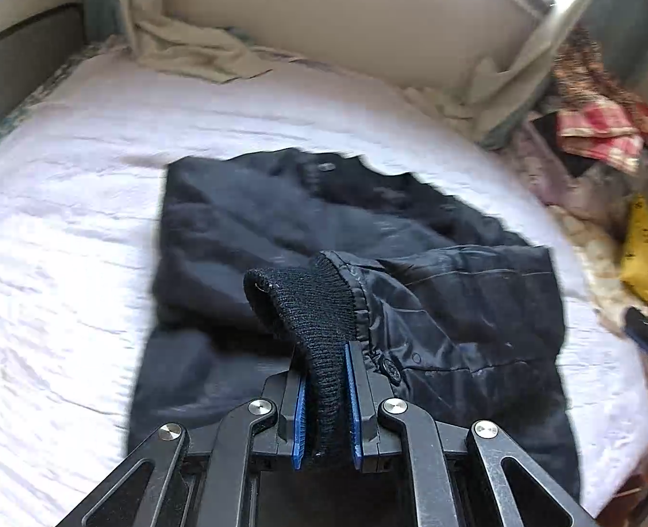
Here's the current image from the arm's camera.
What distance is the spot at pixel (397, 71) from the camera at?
It's 30.2 in away.
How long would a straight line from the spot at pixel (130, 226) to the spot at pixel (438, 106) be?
Close to 33.6 in.
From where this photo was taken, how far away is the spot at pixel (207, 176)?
Around 10.1 in.
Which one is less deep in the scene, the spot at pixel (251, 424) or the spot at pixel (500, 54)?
I'd say the spot at pixel (251, 424).
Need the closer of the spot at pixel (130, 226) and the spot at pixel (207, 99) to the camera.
The spot at pixel (130, 226), I think.
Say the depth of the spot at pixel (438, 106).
About 29.8 in from the camera.
